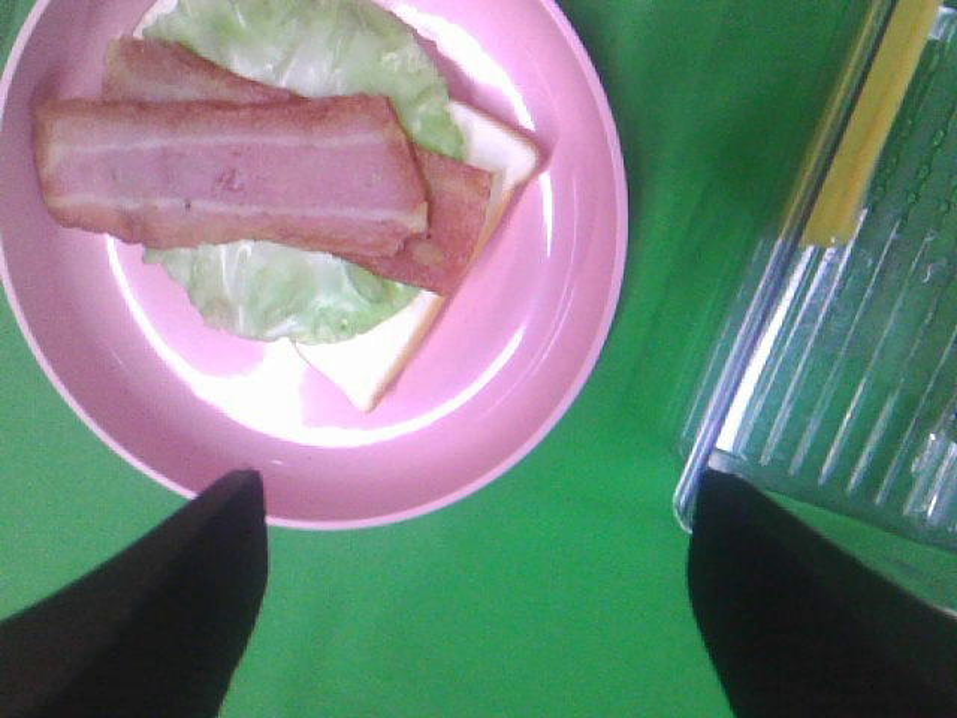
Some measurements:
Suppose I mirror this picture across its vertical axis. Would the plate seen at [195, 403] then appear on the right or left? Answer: right
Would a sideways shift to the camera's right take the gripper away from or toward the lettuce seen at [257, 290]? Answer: away from
